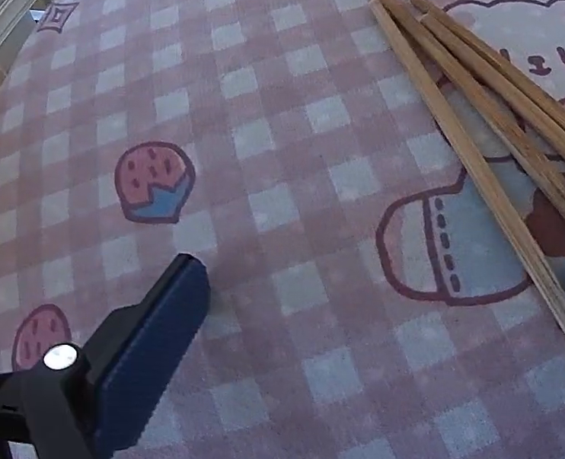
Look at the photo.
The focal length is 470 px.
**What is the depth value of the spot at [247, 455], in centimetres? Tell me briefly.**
Looks like 10.5 cm.

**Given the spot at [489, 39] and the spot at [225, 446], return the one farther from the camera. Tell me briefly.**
It's the spot at [489, 39].

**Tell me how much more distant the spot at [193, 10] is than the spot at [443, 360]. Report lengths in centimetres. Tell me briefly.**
The spot at [193, 10] sits 6.5 cm further back.

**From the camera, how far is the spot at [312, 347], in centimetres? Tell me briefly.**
About 11.2 cm from the camera.

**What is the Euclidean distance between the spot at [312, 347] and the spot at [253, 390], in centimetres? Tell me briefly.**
I'd say 1.8 cm.

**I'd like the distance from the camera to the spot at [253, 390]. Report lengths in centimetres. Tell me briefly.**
The depth is 11.1 cm.

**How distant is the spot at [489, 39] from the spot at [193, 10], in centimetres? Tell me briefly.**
11.3 cm

